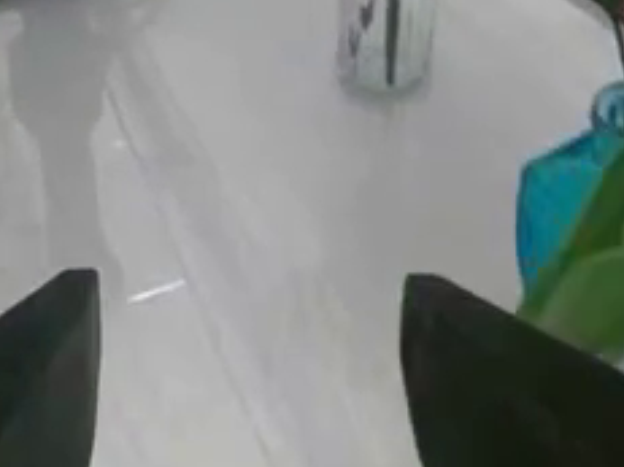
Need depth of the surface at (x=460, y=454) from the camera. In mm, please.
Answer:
About 93 mm.
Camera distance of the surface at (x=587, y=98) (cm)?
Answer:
It's roughly 57.4 cm from the lens.
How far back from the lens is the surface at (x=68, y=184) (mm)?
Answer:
Its depth is about 518 mm.
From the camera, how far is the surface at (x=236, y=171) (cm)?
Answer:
Approximately 52.6 cm.
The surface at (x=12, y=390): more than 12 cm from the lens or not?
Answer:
no
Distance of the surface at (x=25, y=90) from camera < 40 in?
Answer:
yes
